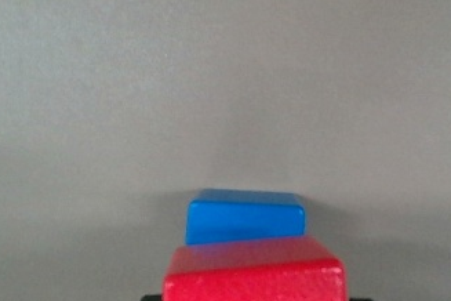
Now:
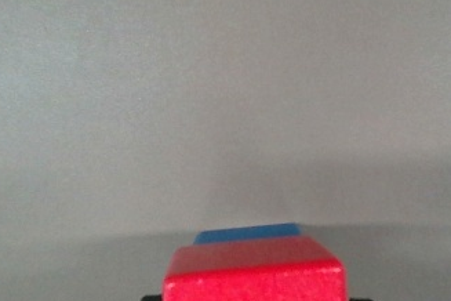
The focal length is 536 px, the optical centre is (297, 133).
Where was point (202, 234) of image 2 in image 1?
[204, 190]
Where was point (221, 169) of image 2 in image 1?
[231, 132]
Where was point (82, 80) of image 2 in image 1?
[114, 30]
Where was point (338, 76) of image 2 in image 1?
[354, 61]
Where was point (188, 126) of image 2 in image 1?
[206, 87]
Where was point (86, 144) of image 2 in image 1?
[108, 90]
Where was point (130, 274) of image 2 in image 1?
[131, 219]
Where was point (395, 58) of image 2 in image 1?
[409, 52]
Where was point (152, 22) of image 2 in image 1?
out of view
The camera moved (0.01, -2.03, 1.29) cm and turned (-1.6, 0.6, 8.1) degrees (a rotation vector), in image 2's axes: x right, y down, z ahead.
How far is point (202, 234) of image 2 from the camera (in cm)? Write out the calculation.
Match in image 1: (204, 190)
Lens distortion: small
Without the rotation = (204, 190) rotated by (1.6, -0.6, -8.1) degrees = (206, 188)
Parallax in y = 188 − 234 = -46 px
Pixels from centre = 188 − 133 = 55 px
Depth = (focal length × move down − pixels from centre × move ahead) / parallax = (536 × (-2.03) − 55 × 1.29) / (-46) = (-1088.08 − 70.95) / (-46) = -1159.03 / (-46) = 25.2 cm
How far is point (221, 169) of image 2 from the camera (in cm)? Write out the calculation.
Match in image 1: (231, 132)
Lens distortion: small
Without the rotation = (231, 132) rotated by (1.6, -0.6, -8.1) degrees = (225, 127)
Parallax in y = 127 − 169 = -42 px
Pixels from centre = 127 − 133 = -6 px
Depth = (focal length × move down − pixels from centre × move ahead) / parallax = (536 × (-2.03) − (-6) × 1.29) / (-42) = (-1088.08 − (-7.74)) / (-42) = -1080.34 / (-42) = 25.7 cm
